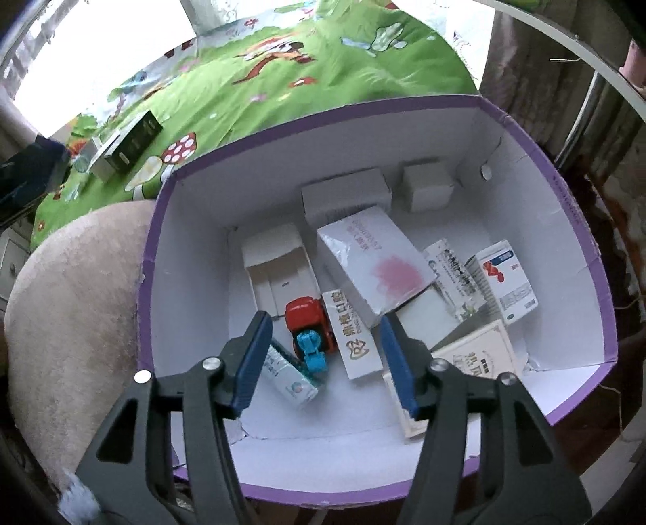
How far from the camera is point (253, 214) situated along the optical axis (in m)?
0.267

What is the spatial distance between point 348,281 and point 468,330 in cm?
11.6

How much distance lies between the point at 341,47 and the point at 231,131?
0.577ft

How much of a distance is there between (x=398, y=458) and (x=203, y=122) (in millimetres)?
366

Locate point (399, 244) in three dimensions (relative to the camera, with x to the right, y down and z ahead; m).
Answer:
(0.061, -0.006, 0.200)

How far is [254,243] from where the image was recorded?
9.62 inches

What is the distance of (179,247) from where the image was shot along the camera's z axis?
7.57 inches

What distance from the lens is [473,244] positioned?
22.2 centimetres

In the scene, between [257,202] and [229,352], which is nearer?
[229,352]

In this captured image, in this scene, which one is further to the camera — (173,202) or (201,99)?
(201,99)

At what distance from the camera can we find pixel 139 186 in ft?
0.675

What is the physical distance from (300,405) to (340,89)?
0.276m

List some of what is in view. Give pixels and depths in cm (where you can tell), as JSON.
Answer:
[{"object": "purple box", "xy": [582, 225]}, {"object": "toy truck", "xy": [309, 328], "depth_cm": 19.7}]

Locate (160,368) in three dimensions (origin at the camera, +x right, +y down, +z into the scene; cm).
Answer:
(-11.5, 8.0, 12.9)

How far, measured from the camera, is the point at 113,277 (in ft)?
0.422

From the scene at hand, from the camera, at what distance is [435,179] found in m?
0.220

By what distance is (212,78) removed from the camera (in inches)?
12.38

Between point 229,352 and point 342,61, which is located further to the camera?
point 342,61
